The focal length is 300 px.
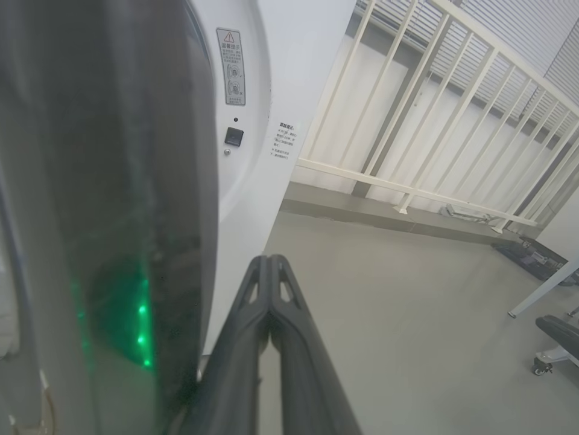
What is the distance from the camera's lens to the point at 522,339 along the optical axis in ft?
3.711

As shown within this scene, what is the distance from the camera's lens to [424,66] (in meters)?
1.304

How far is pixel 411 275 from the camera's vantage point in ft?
4.183

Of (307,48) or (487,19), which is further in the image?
(487,19)

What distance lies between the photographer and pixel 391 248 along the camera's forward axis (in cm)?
144.0

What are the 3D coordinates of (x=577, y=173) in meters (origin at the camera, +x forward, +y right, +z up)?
(2.041, 1.970, 0.299)

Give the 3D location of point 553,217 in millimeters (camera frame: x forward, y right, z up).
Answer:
(2133, 1871, -3)

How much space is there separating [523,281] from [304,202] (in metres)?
1.331

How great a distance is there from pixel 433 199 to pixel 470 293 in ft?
1.953

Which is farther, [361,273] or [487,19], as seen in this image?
[487,19]

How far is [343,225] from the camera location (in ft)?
4.941

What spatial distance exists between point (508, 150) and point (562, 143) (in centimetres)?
46.3

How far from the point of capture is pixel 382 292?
1.081 m

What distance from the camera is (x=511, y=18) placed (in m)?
1.503

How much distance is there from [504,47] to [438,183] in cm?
70.0

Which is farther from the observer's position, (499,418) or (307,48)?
(499,418)

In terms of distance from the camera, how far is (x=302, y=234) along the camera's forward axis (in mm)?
1262

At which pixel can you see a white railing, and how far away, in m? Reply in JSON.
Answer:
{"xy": [433, 121], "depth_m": 1.473}
